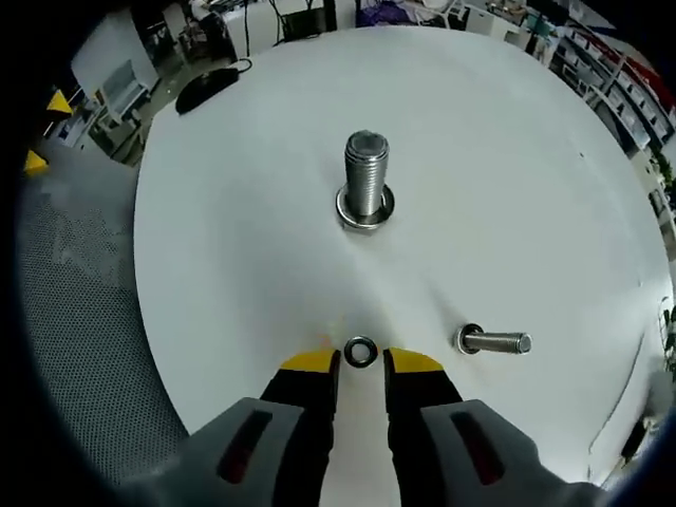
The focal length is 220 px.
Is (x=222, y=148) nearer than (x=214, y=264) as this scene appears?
No

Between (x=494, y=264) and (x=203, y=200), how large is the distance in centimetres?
23.9

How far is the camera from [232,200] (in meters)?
0.158

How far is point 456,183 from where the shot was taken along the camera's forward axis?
158 millimetres

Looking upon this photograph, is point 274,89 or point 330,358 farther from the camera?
point 274,89

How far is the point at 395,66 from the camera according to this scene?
22.6 cm

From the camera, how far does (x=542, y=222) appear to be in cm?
14.7

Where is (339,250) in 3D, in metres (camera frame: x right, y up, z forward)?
(-0.008, 0.001, 0.142)

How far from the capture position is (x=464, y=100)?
0.652ft

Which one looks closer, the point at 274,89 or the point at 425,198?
the point at 425,198

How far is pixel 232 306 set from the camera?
13.2 centimetres

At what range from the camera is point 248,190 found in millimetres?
160

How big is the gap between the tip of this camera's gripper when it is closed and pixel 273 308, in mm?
64

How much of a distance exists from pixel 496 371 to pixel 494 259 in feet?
0.264

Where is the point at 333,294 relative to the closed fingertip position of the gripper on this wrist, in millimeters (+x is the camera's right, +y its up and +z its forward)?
(-23, 30, 6)

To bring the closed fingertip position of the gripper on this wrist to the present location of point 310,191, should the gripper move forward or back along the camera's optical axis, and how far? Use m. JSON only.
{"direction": "forward", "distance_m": 0.029}

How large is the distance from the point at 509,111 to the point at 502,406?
33.2 centimetres

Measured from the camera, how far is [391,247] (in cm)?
14.2

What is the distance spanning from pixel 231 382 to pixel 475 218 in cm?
21.0

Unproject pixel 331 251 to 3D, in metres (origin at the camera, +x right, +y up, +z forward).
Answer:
(-0.013, 0.000, 0.142)

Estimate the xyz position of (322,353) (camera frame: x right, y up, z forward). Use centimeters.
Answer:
(-1.4, -4.8, 9.8)

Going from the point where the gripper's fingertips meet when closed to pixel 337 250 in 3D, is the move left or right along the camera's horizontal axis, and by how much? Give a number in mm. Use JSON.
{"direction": "left", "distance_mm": 21}

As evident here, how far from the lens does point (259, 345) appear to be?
12.4 centimetres

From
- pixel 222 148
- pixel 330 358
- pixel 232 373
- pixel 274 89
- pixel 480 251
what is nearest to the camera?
pixel 330 358

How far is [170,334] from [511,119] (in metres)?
0.425

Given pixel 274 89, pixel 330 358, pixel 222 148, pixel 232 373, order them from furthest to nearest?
pixel 274 89 → pixel 222 148 → pixel 232 373 → pixel 330 358

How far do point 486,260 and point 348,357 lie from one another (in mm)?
113
